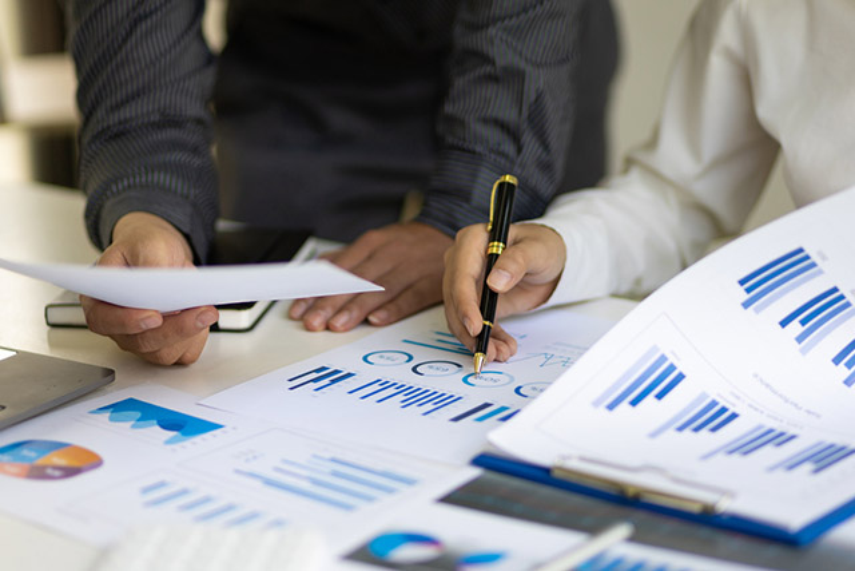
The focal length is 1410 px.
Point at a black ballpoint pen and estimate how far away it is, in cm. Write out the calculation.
Location: (493, 254)
Edges: (477, 372), (506, 174)
Size in the image = √((506 - 477)² + (372 - 174)²) = 200 px
Physical size ≈ 13.7 cm
Distance from the camera = focal length × physical size / size in the image = 1410 × 13.7 / 200 = 96.6 cm
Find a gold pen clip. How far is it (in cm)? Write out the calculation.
Location: (493, 195)
Edges: (486, 230), (508, 174)
Size in the image = √((508 - 486)² + (230 - 174)²) = 60 px
Physical size ≈ 4.2 cm
Distance from the camera = focal length × physical size / size in the image = 1410 × 4.2 / 60 = 98.7 cm
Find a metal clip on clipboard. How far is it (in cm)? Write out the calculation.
Location: (637, 490)
Edges: (552, 466), (728, 503)
Size in the image = √((728 - 552)² + (503 - 466)²) = 180 px
Physical size ≈ 9.5 cm
Distance from the camera = focal length × physical size / size in the image = 1410 × 9.5 / 180 = 74.4 cm
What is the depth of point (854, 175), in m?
1.050
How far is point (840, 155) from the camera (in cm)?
105.9
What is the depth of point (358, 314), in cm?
101.9
